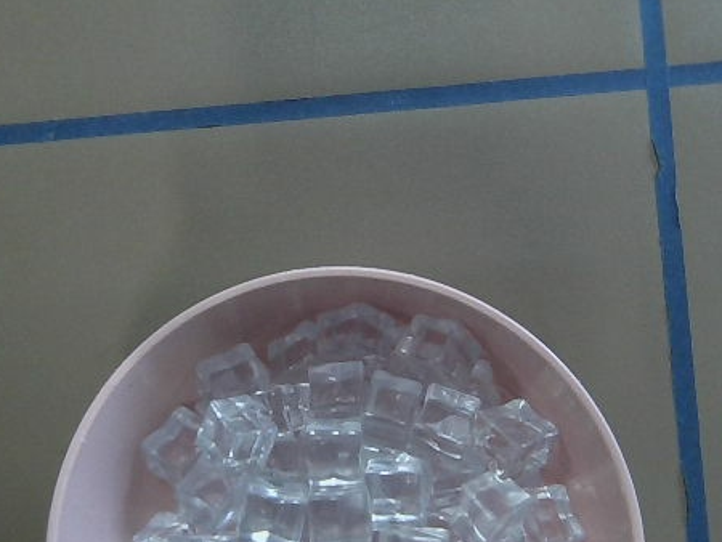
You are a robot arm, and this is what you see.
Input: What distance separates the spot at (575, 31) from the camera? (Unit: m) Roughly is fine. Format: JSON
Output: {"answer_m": 0.35}
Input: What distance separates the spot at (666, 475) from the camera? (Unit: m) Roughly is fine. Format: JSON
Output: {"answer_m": 0.34}
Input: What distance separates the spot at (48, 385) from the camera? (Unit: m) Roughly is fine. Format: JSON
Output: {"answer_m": 0.36}
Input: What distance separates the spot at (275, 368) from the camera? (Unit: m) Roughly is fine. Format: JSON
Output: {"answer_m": 0.31}
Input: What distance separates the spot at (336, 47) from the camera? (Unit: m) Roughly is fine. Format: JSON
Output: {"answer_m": 0.36}
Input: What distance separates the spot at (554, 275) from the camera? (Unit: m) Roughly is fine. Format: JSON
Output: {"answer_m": 0.35}
